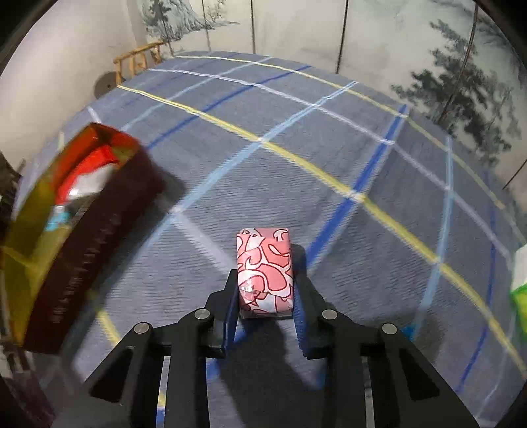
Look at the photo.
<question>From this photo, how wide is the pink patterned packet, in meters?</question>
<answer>Approximately 0.03 metres</answer>
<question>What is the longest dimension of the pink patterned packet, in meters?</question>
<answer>Approximately 0.05 metres</answer>
